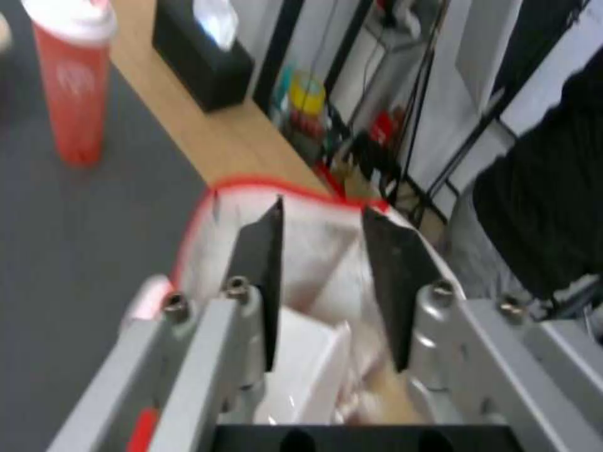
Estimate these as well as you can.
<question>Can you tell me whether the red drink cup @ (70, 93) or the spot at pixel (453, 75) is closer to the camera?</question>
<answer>the red drink cup @ (70, 93)</answer>
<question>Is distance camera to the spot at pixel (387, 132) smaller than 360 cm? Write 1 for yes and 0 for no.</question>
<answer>1</answer>
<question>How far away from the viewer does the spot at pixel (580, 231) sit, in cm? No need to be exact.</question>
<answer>62 cm</answer>
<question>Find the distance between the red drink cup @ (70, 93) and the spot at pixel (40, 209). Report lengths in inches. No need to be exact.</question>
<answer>5 in</answer>
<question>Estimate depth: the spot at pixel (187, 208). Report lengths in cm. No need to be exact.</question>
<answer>54 cm</answer>
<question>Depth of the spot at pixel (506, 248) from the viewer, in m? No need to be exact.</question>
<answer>0.73 m</answer>
